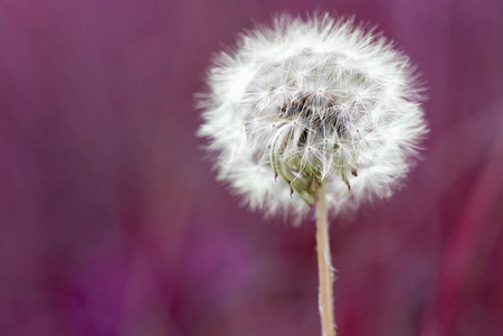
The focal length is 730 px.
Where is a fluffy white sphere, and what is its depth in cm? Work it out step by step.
Location: (312, 115)
Edges: (205, 118), (421, 113)
Span in the image = sqrt((421 - 205)^2 + (118 - 113)^2) = 216 px
Real span ≈ 4.3 cm
Depth = focal length * real span / span in the image = 730 * 4.3 / 216 = 14.5 cm
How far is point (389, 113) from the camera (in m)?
0.144
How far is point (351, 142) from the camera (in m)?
0.135
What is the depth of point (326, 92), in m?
0.136
